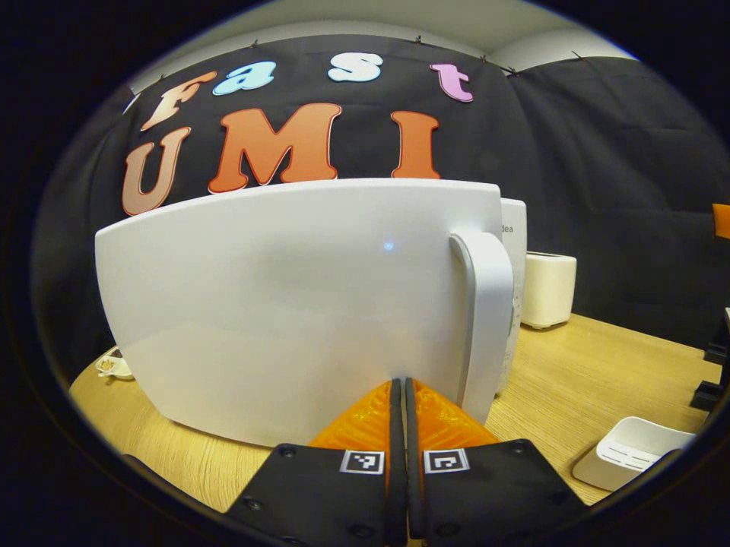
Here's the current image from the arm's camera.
camera-to-upright handle seen at (484, 319) distance:
109 mm
camera-to-pixel (442, 321) distance:
137 mm
camera-to-pixel (501, 391) distance:
241 mm
camera-to-pixel (517, 158) distance:
666 mm
camera-to-pixel (338, 207) distance:
127 mm
